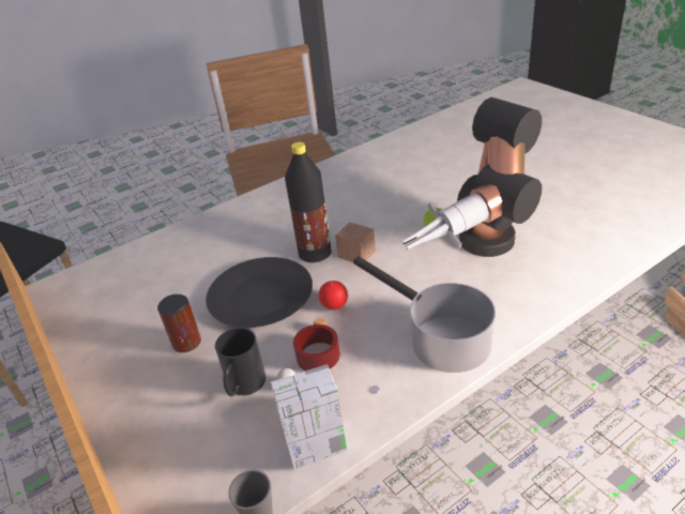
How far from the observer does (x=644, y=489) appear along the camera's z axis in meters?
1.681

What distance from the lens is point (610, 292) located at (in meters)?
1.349

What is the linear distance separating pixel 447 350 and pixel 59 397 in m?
0.712

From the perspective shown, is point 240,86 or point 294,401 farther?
point 240,86

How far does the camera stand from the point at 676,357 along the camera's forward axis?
2044mm

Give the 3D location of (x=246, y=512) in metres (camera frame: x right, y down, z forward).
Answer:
(-0.149, 0.398, 0.924)

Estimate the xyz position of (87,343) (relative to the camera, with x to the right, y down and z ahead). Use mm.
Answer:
(-587, 198, 1363)

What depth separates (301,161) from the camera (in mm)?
1369

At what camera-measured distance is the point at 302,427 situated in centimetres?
99.2

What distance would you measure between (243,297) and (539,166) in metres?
0.978

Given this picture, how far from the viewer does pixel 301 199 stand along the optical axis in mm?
1403

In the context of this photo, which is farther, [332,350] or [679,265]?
[679,265]

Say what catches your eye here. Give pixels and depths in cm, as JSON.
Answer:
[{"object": "mug", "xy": [242, 367], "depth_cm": 114.6}, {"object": "plate", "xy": [259, 292], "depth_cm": 143.9}, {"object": "box", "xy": [310, 416], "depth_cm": 98.2}]

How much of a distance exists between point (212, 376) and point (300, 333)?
20.4 cm

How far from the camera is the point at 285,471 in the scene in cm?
104.8

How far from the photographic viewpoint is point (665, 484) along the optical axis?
1.688 metres

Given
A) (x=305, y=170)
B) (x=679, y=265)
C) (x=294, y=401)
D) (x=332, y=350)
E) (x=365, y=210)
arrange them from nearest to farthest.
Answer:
1. (x=294, y=401)
2. (x=332, y=350)
3. (x=305, y=170)
4. (x=365, y=210)
5. (x=679, y=265)

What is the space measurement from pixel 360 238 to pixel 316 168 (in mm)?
204
